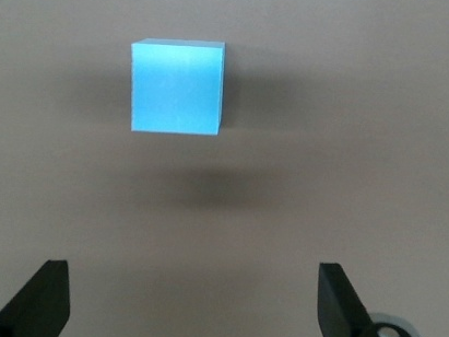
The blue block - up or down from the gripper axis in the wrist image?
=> Up
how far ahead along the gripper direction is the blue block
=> 12.4 cm
